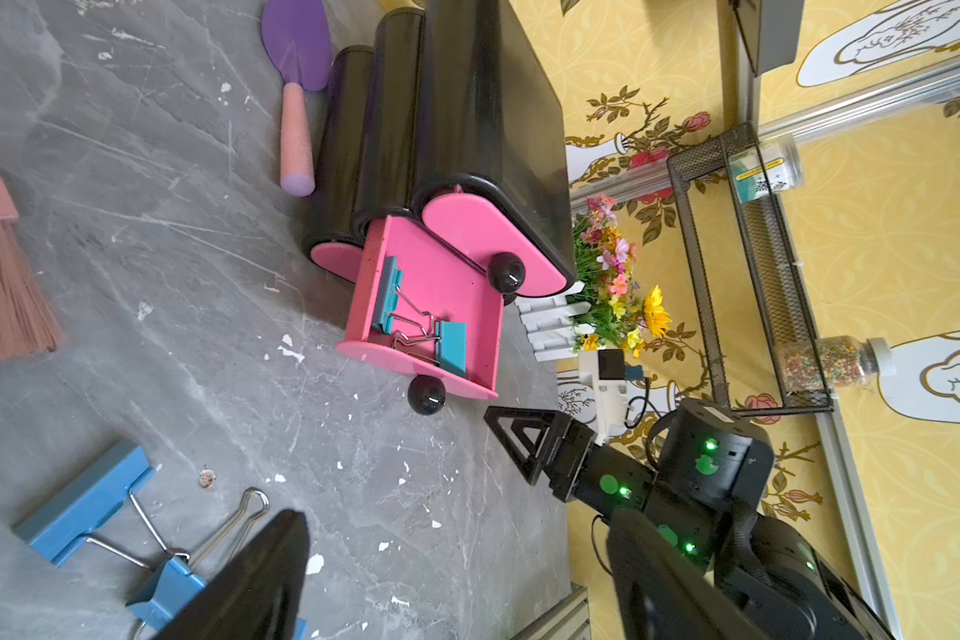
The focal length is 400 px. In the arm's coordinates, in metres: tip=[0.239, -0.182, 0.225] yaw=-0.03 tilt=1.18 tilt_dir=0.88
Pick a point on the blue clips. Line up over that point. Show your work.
Blue clips: pixel (82, 504)
Going straight down, the gripper lands at: (117, 495)
Offset right in the picture ~ -0.015 m
Offset up in the picture ~ -0.002 m
Picture right, in the arm's axes = (cos(yaw), sin(yaw)) = (cos(-0.03), sin(-0.03)) = (1.000, -0.030)
Picture up, in the arm's axes = (-sin(yaw), cos(yaw)) = (0.030, 1.000)
Move = offset right * picture right + offset up * picture up = -0.015 * (1.000, -0.030) + (-0.002) * (0.030, 1.000) = (-0.015, -0.002) m
Goal = tip + move = (0.239, -0.182) + (-0.015, -0.002) = (0.224, -0.184) m
Length of the move = sqrt((-0.015)**2 + (-0.002)**2) = 0.015 m
Lined up before moving (within 0.02 m)? 0.015 < 0.02, so yes
